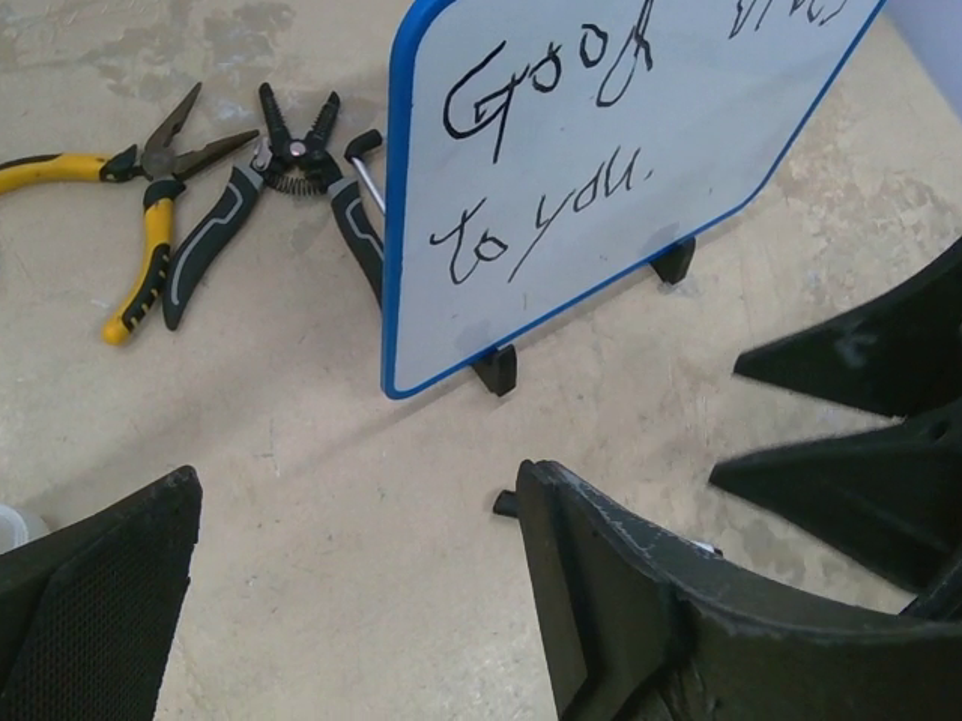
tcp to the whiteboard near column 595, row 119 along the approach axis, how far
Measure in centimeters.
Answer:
15.8 cm from the fingertips.
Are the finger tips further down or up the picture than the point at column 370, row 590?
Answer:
In the picture, the finger tips appear further up.
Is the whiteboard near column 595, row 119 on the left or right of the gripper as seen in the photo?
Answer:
Confirmed: right.
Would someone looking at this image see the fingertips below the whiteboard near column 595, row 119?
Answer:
Yes.
